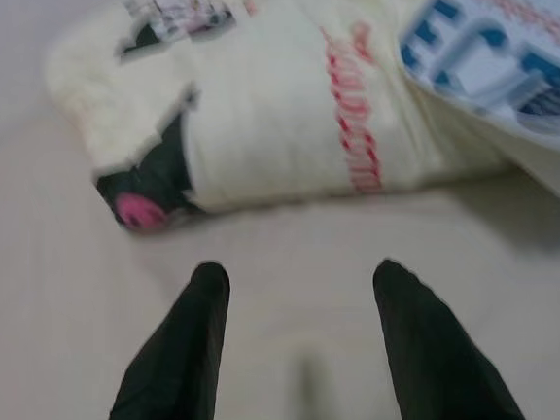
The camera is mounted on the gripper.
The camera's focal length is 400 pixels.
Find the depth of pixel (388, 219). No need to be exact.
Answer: I'd say 27 centimeters.
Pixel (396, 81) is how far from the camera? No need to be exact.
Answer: I'd estimate 25 centimeters.
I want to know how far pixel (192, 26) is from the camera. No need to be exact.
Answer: About 57 centimeters.
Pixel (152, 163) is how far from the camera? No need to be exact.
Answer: It's roughly 29 centimeters from the lens.
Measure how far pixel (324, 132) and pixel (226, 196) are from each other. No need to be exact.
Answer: approx 9 centimeters
